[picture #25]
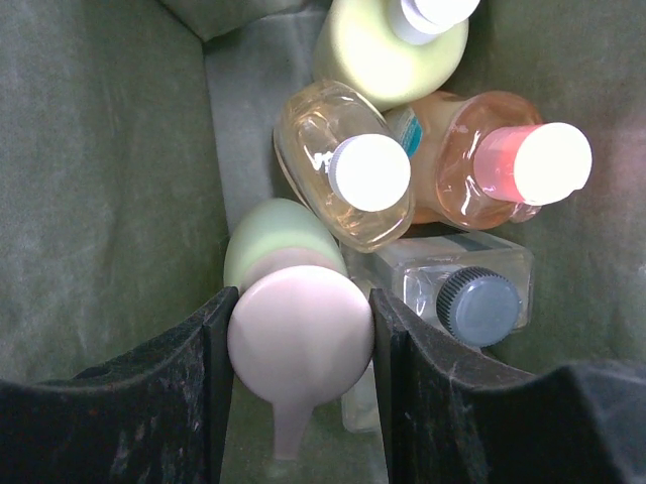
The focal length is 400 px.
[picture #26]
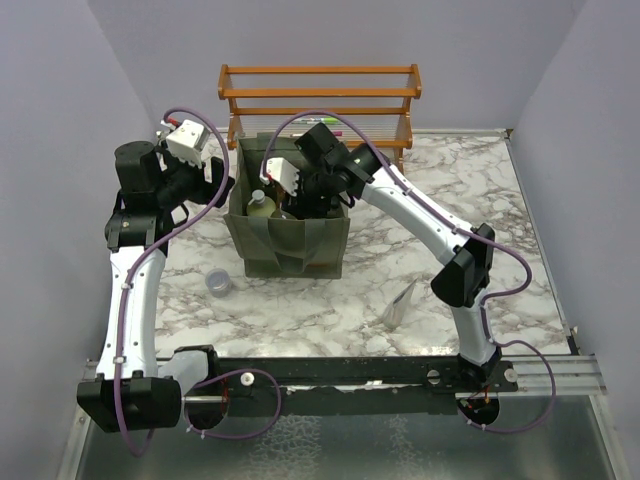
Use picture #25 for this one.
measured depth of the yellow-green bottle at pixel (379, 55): 0.202 m
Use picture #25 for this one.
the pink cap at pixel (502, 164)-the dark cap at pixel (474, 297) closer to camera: The pink cap
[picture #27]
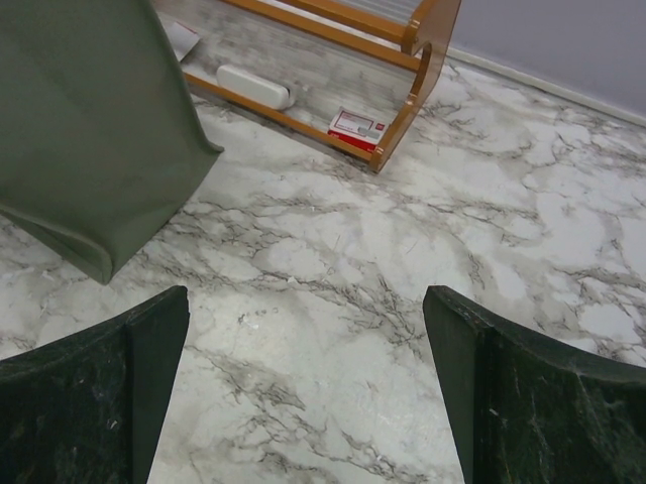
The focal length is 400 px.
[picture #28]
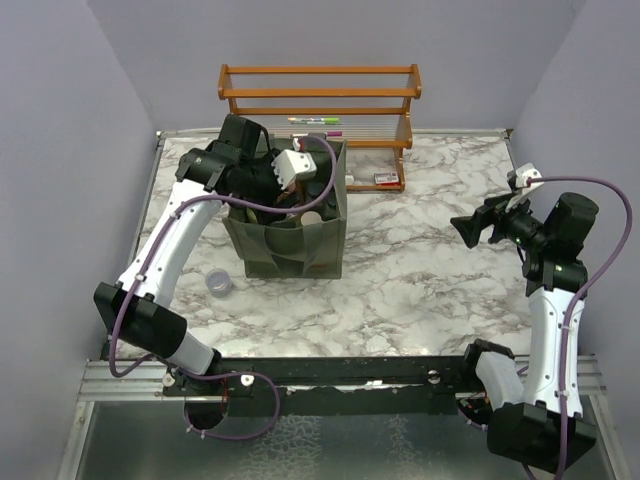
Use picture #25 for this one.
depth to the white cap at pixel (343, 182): 0.155 m
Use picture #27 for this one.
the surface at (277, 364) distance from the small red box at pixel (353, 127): 0.294 m
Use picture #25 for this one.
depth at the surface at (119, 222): 0.160 m
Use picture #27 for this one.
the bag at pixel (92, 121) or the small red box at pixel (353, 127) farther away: The small red box
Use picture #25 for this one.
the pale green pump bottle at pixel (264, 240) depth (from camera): 0.166 m
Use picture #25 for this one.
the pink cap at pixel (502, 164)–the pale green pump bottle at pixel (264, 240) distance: 0.098 m
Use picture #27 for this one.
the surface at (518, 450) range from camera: 0.081 m
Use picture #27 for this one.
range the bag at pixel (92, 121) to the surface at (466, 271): 0.382 m
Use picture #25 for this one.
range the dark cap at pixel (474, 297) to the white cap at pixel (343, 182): 0.078 m
